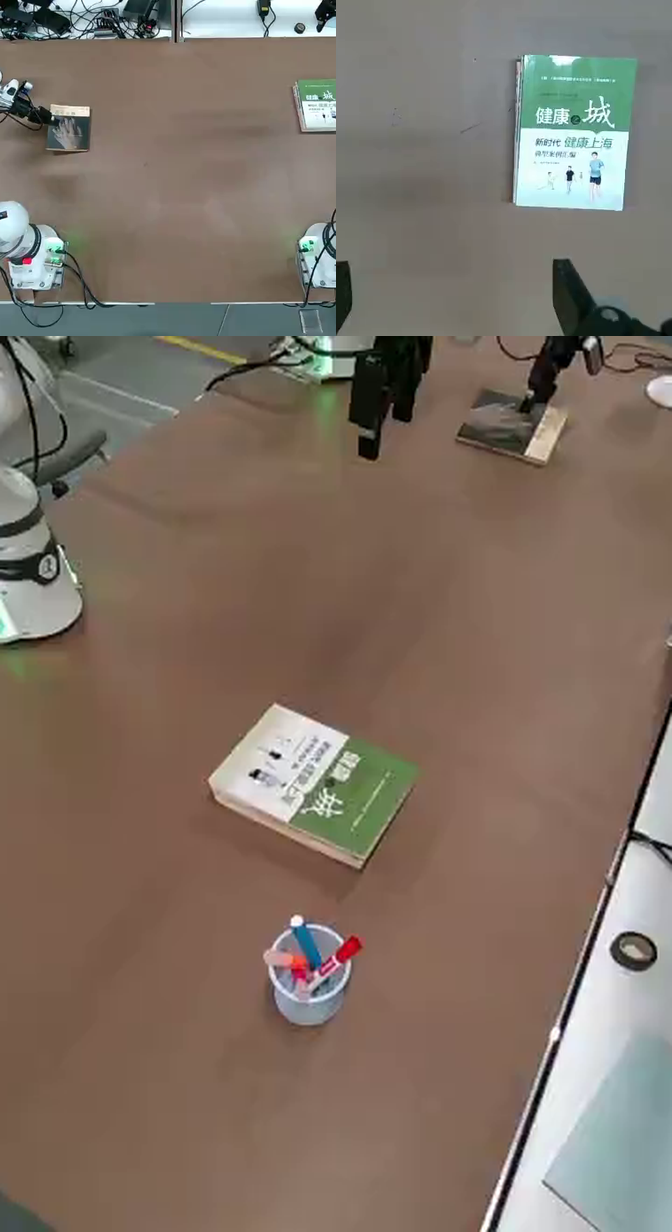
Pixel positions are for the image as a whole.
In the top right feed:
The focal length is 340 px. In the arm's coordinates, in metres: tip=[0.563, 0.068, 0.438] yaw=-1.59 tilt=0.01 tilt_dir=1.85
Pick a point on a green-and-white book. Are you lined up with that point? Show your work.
Green-and-white book: pixel (572, 132)
Going straight down, the gripper lands at: (470, 144)
Error right in the image ≈ 0.161 m
Error up in the image ≈ 0.022 m
Image right, in the arm's axes = (cos(yaw), sin(yaw)) = (cos(-1.59), sin(-1.59)) = (-0.019, -1.000)
Image up, in the arm's axes = (-sin(yaw), cos(yaw)) = (1.000, -0.019)
Move = error right × image right + error up × image up = 0.161 × (-0.019, -1.000) + 0.022 × (1.000, -0.019) = (0.019, -0.161) m
Goal = tip + move = (0.563, 0.068) + (0.019, -0.161) = (0.582, -0.093) m
Distance to move = √(0.019² + (-0.161)²) = 0.162 m
Lined up (within 0.02 m)? 0.162 ≥ 0.02, so no
